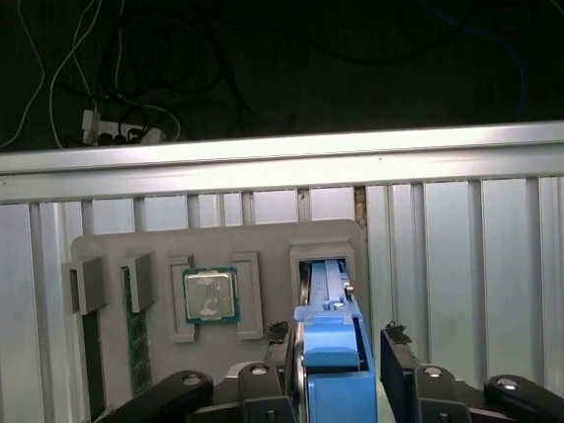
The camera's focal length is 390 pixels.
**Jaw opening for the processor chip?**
about 1.3 inches

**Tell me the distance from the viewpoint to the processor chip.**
about 10.2 inches

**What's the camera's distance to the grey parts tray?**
about 10.0 inches

